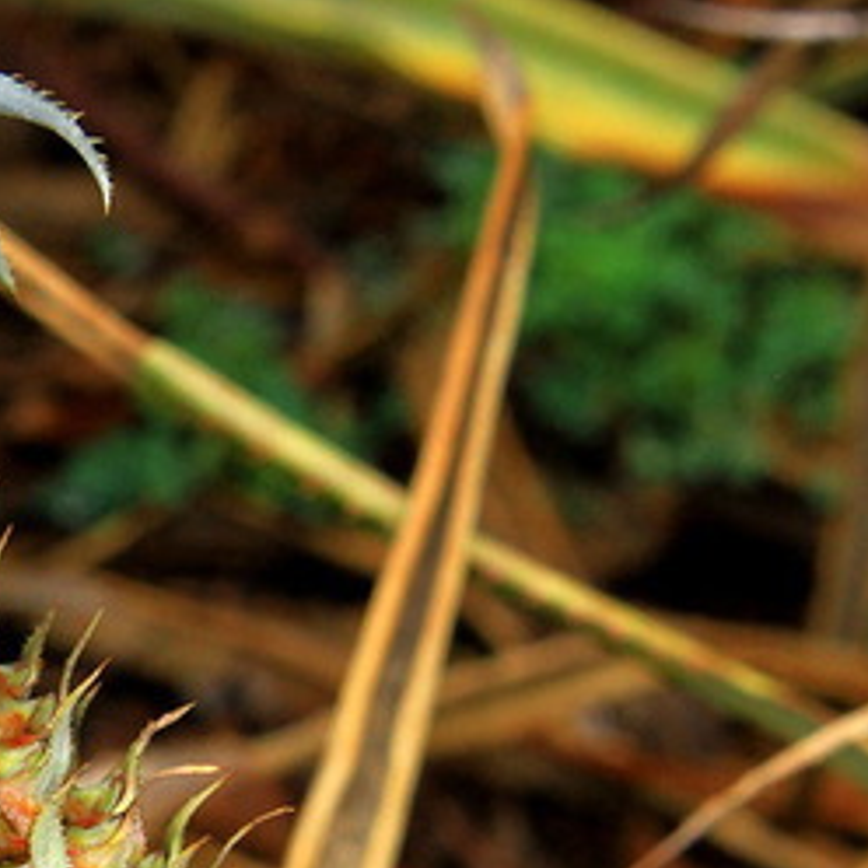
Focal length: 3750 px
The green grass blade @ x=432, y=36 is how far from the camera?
69.8 cm

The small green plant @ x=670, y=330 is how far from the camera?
77.6 cm

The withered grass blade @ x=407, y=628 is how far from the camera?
53.9 cm

